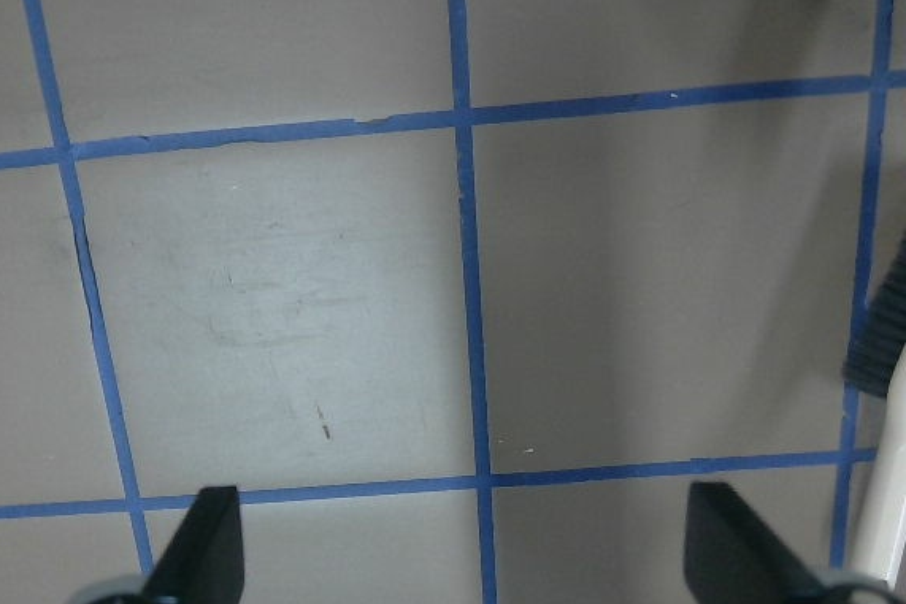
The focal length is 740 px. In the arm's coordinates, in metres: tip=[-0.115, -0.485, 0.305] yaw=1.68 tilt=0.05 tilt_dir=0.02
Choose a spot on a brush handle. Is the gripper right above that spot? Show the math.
Brush handle: pixel (879, 542)
Going straight down, the gripper lands at: (443, 249)
Gap right in the image ≈ 0.262 m
Gap up in the image ≈ -0.178 m
Image right, in the arm's axes = (cos(yaw), sin(yaw)) = (cos(1.68), sin(1.68)) = (-0.109, 0.994)
Image up, in the arm's axes = (-sin(yaw), cos(yaw)) = (-0.994, -0.109)
Move = gap right · image right + gap up · image up = 0.262 · (-0.109, 0.994) + (-0.178) · (-0.994, -0.109) = (0.148, 0.280) m
Target = tip + move = (-0.115, -0.485) + (0.148, 0.280) = (0.033, -0.205) m
Length of the move = √(0.148² + 0.280²) = 0.317 m
Lined up (within 0.02 m)? 0.317 ≥ 0.02, so no
